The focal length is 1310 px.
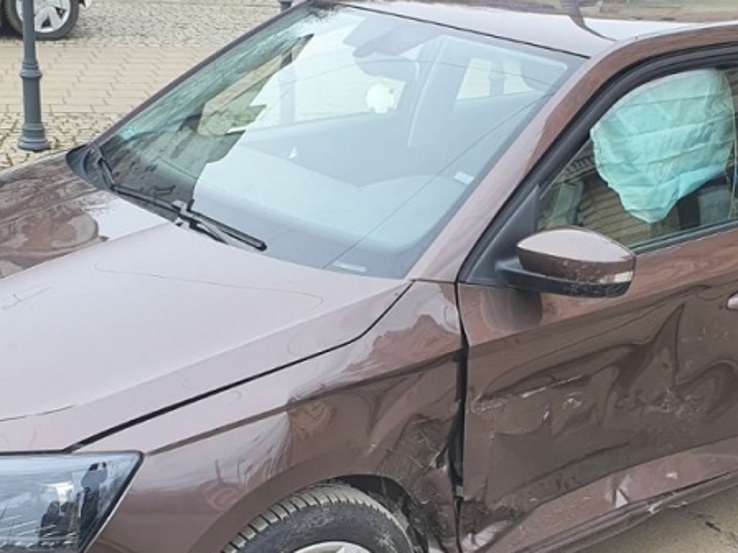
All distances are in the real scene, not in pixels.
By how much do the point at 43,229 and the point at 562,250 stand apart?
1.41 metres

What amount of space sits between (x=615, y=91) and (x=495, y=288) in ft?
2.37

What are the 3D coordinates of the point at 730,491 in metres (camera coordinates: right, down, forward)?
(1.32, 0.78, 4.65)

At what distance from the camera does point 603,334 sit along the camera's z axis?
3424 millimetres

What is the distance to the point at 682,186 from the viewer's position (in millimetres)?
3712

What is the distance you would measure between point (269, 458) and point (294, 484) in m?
0.10

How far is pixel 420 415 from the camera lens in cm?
312

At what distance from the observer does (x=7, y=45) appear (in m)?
12.6

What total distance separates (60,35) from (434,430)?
1072cm

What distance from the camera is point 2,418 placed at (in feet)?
9.04

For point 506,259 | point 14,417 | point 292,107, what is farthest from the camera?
point 292,107

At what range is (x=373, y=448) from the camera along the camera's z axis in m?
3.03

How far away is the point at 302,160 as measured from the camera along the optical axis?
3743 millimetres

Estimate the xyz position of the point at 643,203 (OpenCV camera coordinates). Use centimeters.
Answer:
(76, -20, 362)

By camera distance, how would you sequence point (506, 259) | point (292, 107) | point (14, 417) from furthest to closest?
point (292, 107) → point (506, 259) → point (14, 417)

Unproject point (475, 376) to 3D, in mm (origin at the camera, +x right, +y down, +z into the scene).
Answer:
(260, 244, 3186)

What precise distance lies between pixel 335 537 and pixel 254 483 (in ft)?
0.96

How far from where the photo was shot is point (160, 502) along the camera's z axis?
8.90 ft

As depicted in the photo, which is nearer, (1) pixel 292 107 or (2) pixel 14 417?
(2) pixel 14 417

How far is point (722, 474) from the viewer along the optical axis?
12.8 feet

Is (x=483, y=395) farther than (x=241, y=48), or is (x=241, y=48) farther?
(x=241, y=48)

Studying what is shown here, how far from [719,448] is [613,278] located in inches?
40.6
